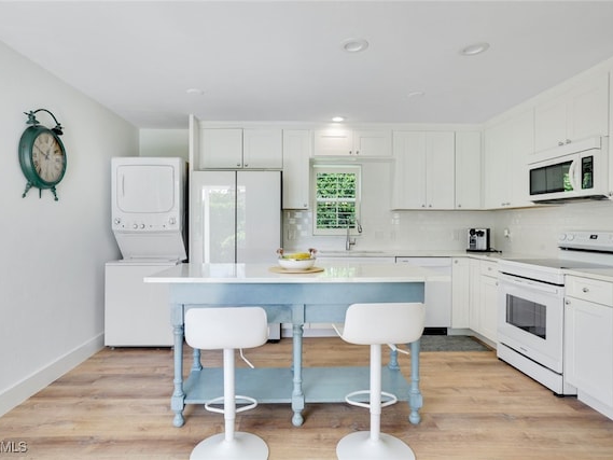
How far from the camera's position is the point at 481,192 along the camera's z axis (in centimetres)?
425

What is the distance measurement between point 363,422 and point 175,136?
378 cm

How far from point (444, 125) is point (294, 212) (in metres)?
2.03

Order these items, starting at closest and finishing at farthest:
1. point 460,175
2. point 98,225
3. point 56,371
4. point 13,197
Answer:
point 13,197 < point 56,371 < point 98,225 < point 460,175

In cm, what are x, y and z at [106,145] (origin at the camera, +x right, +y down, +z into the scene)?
(-204, -86, 360)

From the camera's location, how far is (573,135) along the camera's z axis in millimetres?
2889

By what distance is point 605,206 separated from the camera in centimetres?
296

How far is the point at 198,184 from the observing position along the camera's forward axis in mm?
3714

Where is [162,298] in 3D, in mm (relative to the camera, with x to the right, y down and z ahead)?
(-1413, 673, 3466)

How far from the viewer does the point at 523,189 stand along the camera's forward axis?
353 centimetres

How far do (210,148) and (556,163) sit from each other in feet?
10.9

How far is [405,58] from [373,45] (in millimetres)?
325

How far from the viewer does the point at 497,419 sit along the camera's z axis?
2.31m

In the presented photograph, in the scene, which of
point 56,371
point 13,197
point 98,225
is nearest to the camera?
point 13,197

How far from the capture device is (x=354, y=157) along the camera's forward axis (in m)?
4.21

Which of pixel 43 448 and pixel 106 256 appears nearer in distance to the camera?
pixel 43 448

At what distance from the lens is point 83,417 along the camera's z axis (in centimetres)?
227

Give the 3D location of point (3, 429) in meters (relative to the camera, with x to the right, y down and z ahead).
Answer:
(-1.83, 1.20, 2.12)

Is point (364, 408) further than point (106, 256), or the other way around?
point (106, 256)

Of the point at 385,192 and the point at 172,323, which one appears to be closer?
the point at 172,323

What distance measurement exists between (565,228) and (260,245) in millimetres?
2910

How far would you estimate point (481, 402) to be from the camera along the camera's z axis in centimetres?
253

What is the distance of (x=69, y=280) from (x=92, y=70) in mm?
1726
